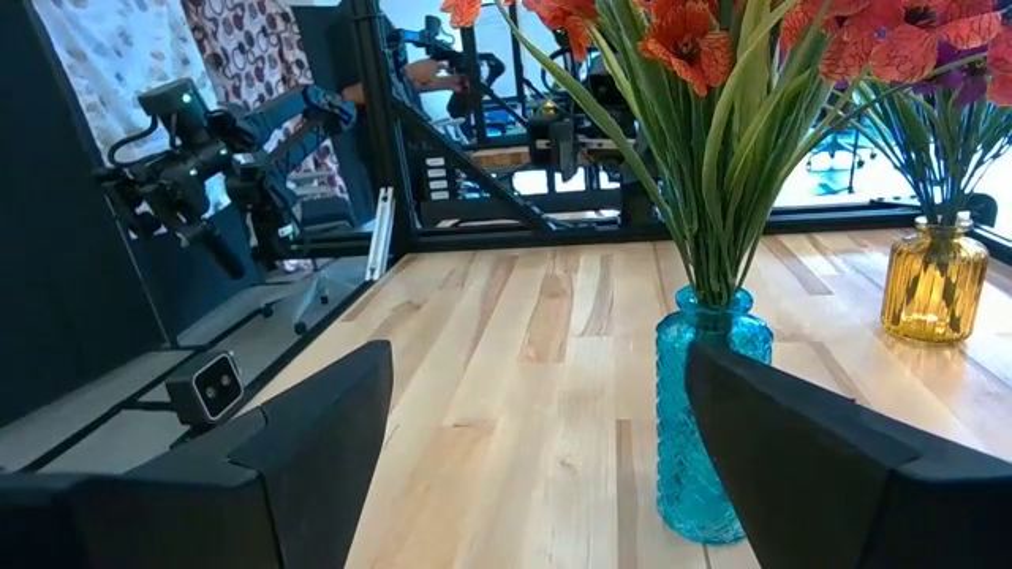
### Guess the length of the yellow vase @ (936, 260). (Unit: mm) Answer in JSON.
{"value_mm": 91}

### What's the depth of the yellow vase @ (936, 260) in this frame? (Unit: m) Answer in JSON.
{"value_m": 0.395}

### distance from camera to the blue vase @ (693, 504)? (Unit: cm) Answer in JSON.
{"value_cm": 25.6}

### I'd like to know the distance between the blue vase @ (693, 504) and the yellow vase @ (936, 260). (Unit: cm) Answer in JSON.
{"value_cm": 30.6}

